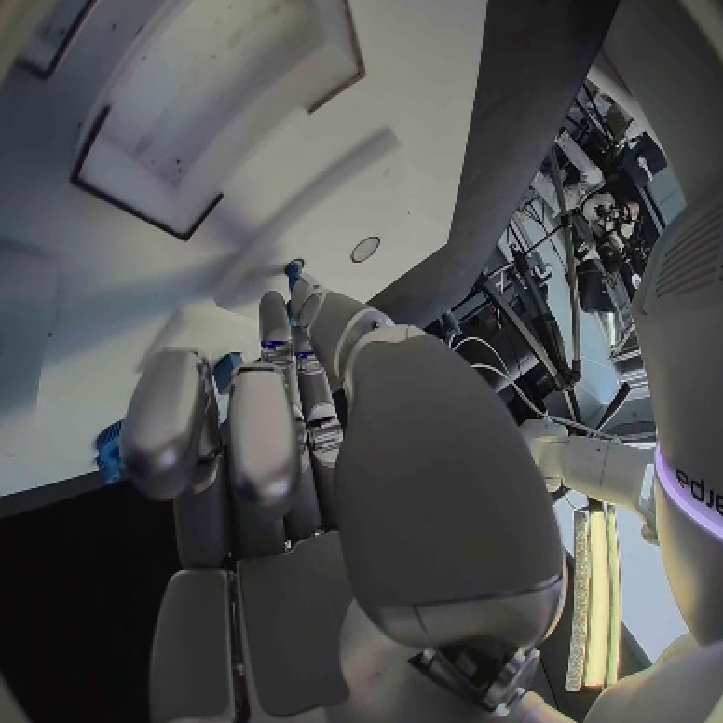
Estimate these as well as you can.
In this image, the depth of point (466, 265) is roughly 375mm.
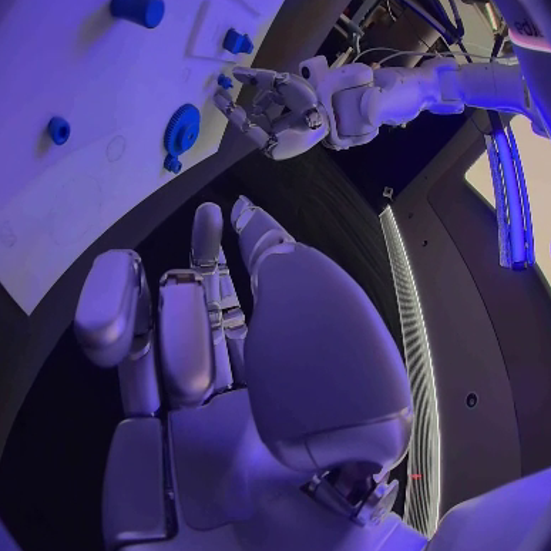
In this image, the depth of point (214, 84) is roughly 209mm.
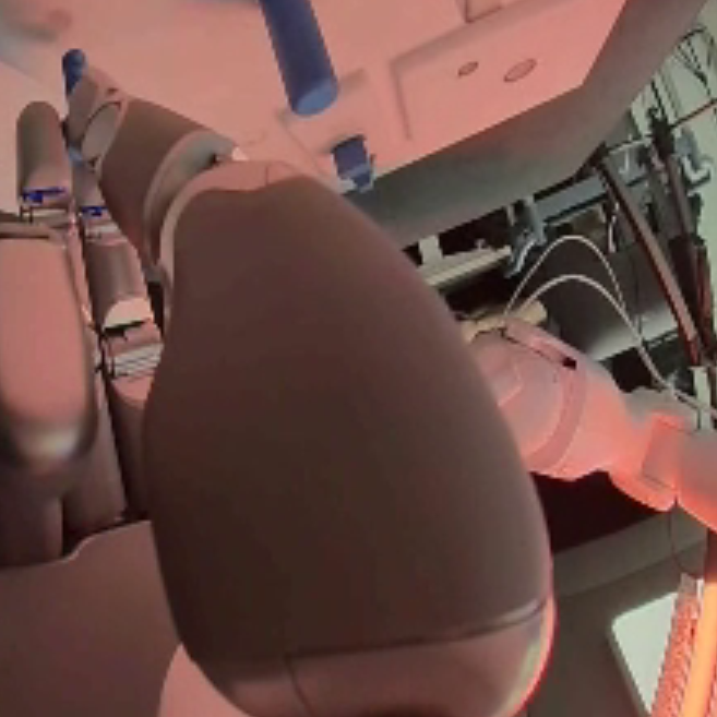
In this image, the depth of point (489, 132) is roughly 384mm.
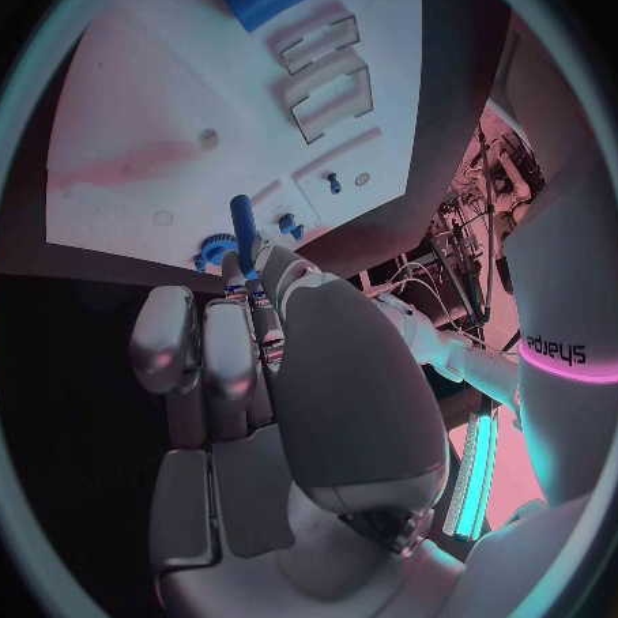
In this image, the depth of point (151, 222) is roughly 161mm.
